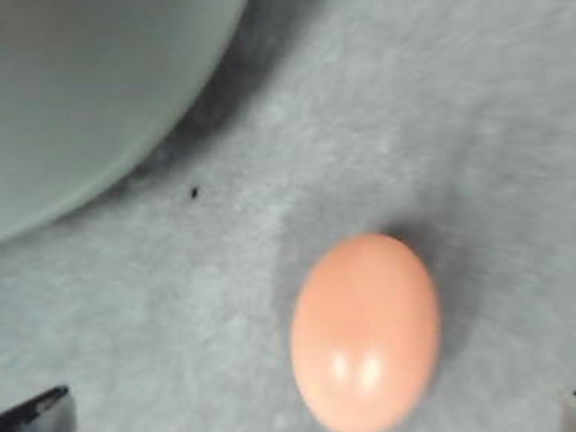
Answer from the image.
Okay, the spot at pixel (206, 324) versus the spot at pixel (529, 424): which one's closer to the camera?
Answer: spot at pixel (529, 424)
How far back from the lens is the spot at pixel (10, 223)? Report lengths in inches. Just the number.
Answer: 8.7
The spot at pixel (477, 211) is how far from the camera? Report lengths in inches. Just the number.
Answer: 8.9
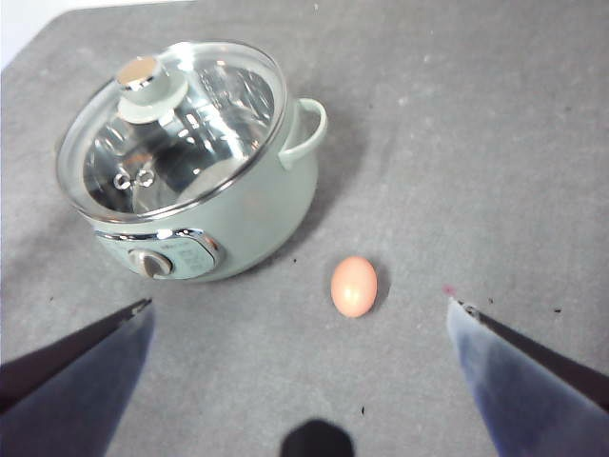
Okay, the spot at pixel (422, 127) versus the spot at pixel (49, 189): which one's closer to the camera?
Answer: spot at pixel (422, 127)
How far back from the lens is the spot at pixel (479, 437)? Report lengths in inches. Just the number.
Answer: 13.0
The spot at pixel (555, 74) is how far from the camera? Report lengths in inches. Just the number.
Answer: 19.8
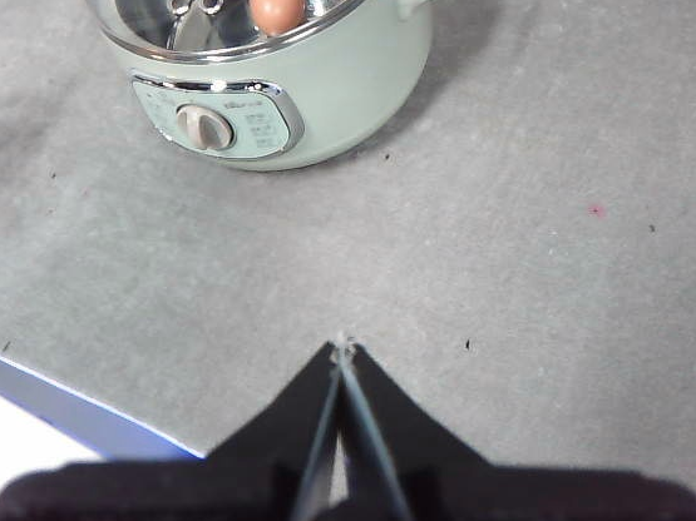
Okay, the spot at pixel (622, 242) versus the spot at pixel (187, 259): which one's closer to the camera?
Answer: spot at pixel (622, 242)
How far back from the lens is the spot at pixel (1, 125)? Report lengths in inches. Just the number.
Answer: 21.2
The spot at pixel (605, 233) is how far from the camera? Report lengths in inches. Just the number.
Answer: 15.1
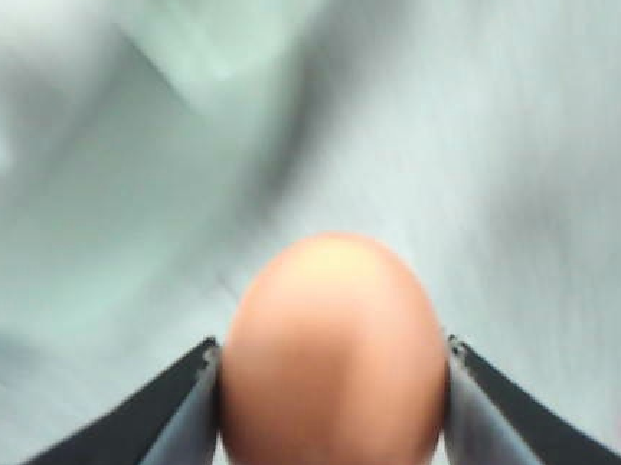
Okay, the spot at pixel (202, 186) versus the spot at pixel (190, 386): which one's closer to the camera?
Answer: spot at pixel (190, 386)
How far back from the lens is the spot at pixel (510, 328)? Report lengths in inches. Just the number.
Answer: 9.6
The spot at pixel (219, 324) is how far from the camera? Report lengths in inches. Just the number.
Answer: 10.4
